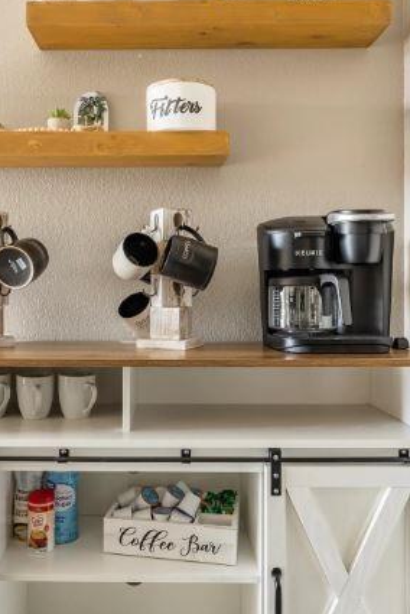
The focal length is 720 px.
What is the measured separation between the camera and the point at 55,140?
198 cm

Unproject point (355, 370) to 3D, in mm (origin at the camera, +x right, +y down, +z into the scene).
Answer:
(470, 198, 2288)

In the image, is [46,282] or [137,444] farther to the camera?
[46,282]

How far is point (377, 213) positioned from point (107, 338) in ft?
2.99

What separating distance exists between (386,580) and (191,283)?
868 mm

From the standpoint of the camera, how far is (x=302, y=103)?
2263 millimetres

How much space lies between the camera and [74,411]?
6.43 ft

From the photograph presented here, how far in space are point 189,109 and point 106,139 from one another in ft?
0.81

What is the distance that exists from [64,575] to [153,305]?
2.38 ft

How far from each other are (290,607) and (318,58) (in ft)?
5.22

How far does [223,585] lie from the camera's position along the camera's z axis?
86.4 inches

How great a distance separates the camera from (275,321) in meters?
1.94

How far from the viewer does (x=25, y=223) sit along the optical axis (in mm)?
2223

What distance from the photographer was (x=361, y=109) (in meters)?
2.27

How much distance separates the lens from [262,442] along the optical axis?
1746 mm

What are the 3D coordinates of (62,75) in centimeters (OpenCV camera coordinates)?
(-45, -73, 222)

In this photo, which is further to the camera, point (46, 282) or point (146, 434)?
point (46, 282)

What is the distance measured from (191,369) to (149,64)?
3.16 feet

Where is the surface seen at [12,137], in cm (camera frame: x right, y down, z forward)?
(-54, -47, 197)

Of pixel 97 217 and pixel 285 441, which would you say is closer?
pixel 285 441

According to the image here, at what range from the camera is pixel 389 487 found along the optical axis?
5.77 ft
